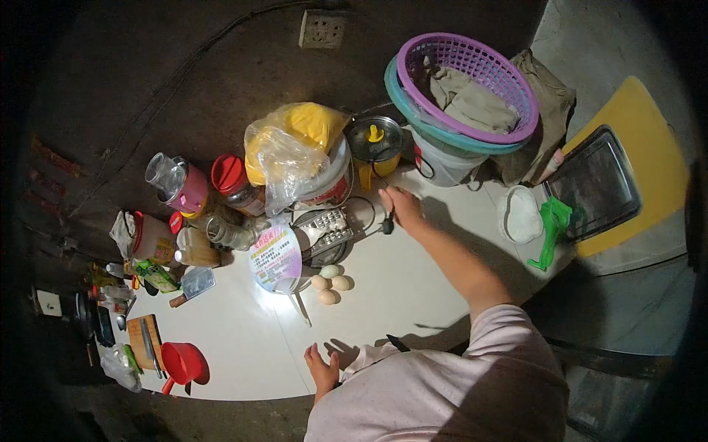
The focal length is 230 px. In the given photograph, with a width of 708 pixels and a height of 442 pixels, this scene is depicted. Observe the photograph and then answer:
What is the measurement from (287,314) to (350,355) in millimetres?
222

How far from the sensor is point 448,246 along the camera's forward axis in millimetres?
395

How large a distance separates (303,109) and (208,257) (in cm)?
56.2

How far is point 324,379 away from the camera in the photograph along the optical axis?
1.396 ft

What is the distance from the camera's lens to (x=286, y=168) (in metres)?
0.449

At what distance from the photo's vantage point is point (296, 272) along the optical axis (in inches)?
22.99

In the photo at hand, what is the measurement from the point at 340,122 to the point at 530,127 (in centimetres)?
43.0

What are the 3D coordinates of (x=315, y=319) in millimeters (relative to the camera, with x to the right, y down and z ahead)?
(-126, 300, 600)

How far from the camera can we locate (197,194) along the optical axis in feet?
1.756

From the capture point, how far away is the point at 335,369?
17.62 inches

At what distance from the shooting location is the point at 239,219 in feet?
2.288

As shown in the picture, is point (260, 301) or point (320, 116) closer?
point (320, 116)

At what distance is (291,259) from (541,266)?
75.7 cm

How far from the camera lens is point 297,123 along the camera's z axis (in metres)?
0.480

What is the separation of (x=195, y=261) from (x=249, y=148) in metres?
0.426

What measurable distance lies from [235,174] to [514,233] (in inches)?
32.59

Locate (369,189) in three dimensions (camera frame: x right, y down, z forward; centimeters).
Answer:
(3.3, -7.8, 65.3)

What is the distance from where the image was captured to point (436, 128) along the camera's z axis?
0.353 meters

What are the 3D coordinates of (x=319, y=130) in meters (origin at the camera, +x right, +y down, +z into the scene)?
(-0.088, -0.192, 0.477)
